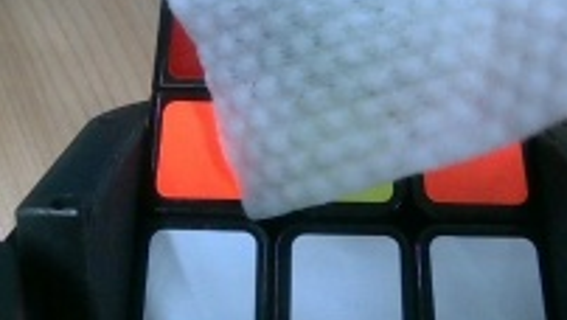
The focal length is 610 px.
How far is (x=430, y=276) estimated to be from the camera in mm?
74

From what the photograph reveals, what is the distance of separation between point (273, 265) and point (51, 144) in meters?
0.129

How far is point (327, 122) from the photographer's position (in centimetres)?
8.4

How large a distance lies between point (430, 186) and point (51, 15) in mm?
163

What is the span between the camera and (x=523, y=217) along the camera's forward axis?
0.255 ft

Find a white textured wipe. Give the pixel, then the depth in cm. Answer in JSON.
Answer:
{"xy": [433, 23], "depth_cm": 7.8}

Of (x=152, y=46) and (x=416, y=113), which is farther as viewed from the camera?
(x=152, y=46)

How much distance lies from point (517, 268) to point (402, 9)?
0.035 metres

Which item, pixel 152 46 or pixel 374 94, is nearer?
pixel 374 94

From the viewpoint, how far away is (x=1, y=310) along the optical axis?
5.4 cm

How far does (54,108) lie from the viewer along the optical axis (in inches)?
7.35

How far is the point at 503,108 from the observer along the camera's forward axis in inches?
3.13

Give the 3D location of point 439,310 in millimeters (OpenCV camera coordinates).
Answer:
(18, 17, 72)

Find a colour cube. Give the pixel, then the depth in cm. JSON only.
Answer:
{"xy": [346, 290], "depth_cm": 7.3}

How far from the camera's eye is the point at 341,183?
0.078m

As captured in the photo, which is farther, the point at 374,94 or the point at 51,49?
the point at 51,49

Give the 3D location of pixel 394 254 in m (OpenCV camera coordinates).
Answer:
(0.013, 0.011, 0.075)

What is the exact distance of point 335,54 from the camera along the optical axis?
0.082 m
